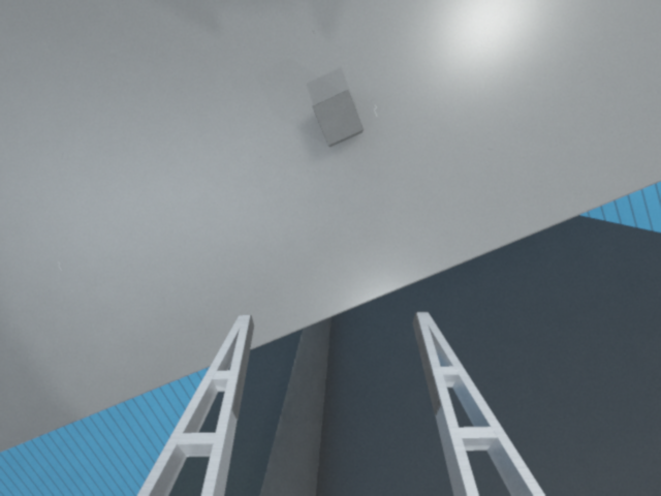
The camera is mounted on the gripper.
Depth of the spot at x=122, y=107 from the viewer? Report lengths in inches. ~12.2 in.
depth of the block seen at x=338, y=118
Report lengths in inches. ~11.0 in.
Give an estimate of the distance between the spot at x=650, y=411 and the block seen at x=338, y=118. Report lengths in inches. ~22.6 in.
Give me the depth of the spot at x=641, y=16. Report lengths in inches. ~10.9 in.
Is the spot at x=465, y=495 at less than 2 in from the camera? No.
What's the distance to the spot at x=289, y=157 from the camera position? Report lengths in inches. ~12.4 in.
